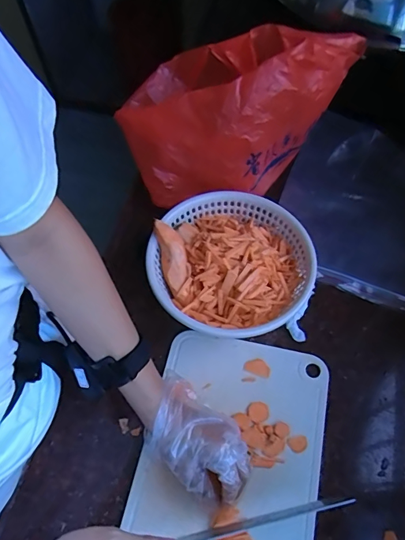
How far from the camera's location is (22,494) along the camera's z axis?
45.9 cm

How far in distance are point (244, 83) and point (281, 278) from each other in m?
0.26

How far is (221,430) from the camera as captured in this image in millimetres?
423

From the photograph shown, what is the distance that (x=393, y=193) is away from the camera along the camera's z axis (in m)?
0.69

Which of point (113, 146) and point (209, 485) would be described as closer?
point (209, 485)

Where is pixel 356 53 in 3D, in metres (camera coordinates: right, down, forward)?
(0.191, -0.266, 0.519)

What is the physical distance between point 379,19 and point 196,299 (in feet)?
1.74

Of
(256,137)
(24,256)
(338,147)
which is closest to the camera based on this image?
(24,256)

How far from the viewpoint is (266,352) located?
54.5 cm

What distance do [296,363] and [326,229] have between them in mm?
236

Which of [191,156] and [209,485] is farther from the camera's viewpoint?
[191,156]

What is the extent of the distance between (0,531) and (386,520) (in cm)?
44.6

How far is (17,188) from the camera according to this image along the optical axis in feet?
0.94

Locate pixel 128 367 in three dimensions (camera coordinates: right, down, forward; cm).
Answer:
(-7.4, 9.9, 39.8)

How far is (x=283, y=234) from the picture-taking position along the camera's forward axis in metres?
0.58

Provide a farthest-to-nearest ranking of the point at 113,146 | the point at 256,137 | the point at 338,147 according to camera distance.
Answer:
the point at 338,147 > the point at 113,146 > the point at 256,137

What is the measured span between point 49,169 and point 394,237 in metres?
0.54

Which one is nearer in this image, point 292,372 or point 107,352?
point 107,352

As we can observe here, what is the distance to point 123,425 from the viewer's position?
499 millimetres

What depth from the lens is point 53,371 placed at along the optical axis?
1.496 feet

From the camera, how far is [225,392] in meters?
0.52

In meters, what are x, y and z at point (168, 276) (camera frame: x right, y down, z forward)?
(-0.046, 0.010, 0.546)

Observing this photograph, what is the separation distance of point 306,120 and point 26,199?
439 mm
